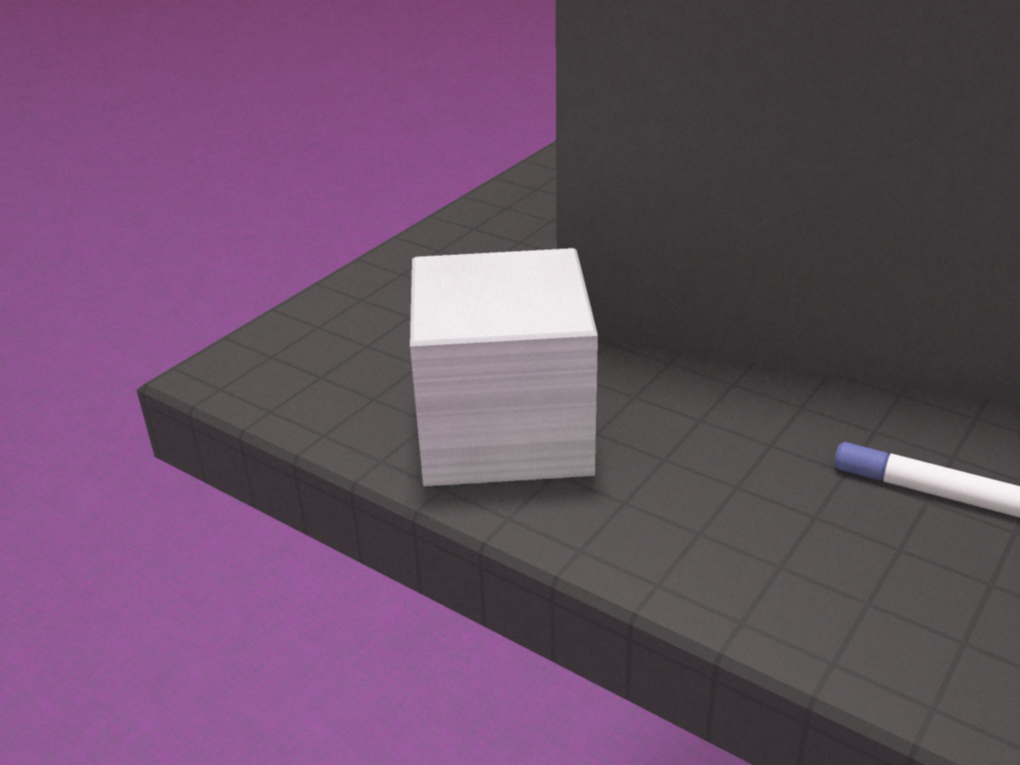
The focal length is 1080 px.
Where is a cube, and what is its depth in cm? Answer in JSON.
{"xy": [503, 367], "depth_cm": 26.6}
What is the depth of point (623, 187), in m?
0.312
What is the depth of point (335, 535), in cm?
30.4
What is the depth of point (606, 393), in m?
0.320
